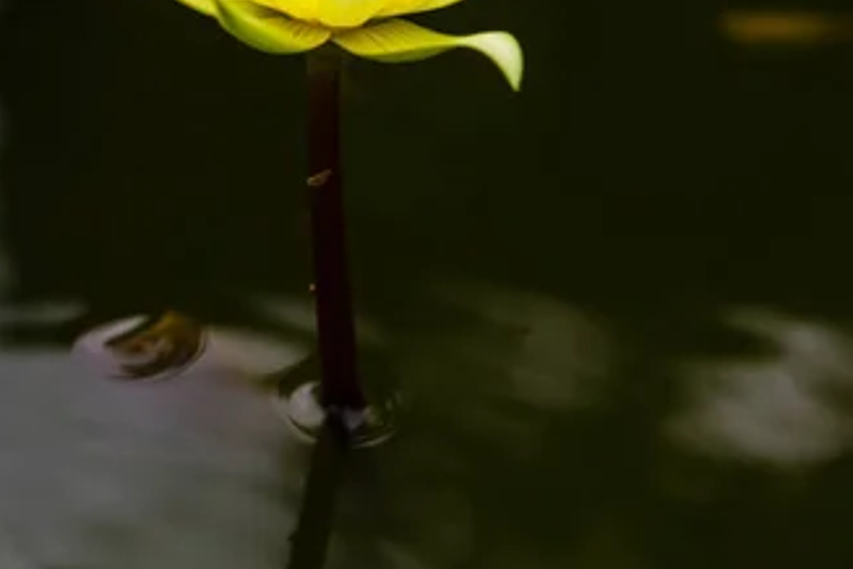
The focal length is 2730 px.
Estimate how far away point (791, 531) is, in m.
0.558
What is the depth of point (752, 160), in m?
0.664
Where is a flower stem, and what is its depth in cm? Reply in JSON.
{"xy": [329, 241], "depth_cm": 54.9}
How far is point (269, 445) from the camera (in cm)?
57.8
